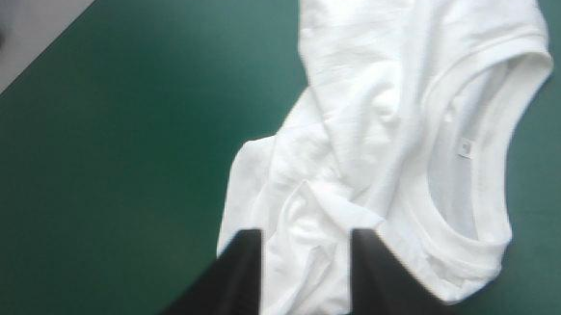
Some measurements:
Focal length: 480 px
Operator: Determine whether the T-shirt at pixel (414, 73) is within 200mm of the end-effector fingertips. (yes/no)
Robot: No.
